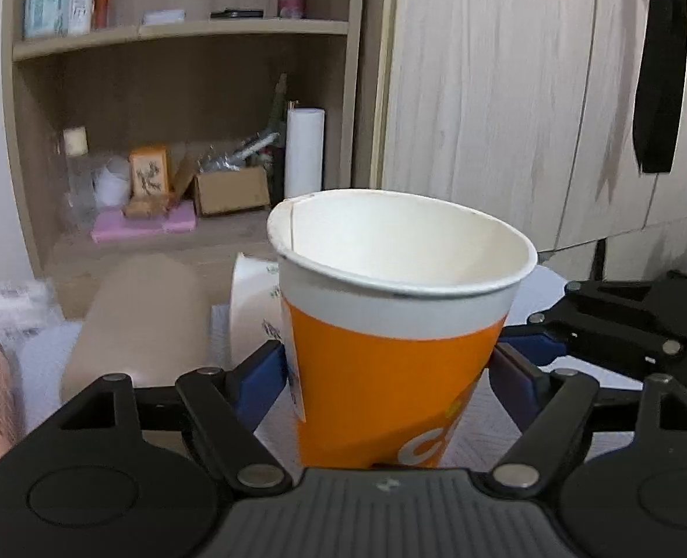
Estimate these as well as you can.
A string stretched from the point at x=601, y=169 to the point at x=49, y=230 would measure 38.7 inches.
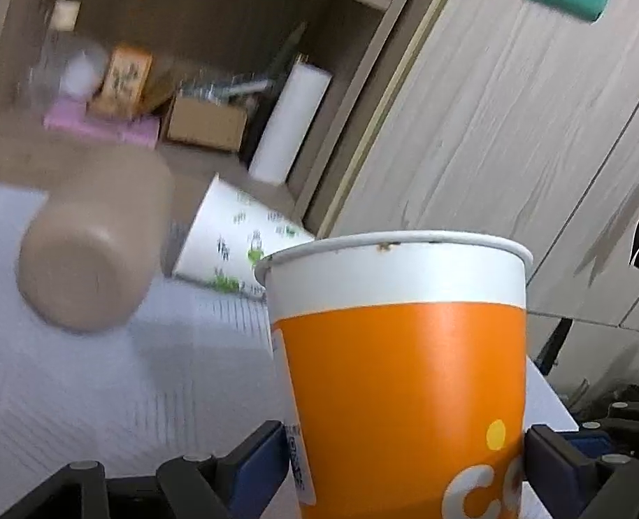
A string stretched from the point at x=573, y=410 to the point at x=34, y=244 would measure 50.9 inches.
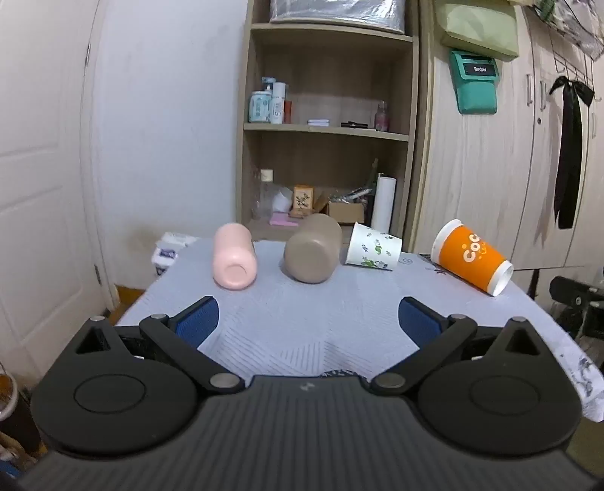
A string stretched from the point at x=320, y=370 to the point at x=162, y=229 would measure 47.2 inches.
